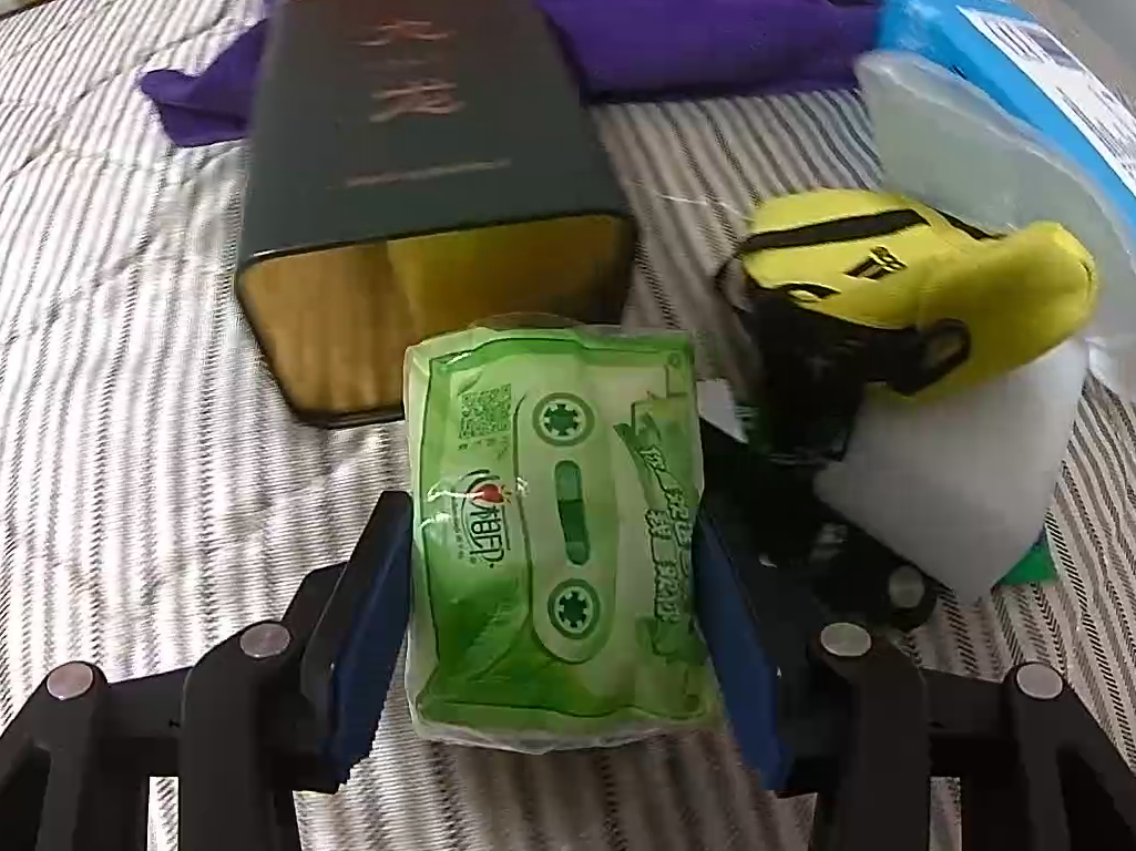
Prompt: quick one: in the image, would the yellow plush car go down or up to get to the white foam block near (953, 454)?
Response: Down

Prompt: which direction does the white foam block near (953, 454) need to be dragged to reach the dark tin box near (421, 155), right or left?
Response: Left

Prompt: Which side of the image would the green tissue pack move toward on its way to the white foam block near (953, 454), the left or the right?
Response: Right

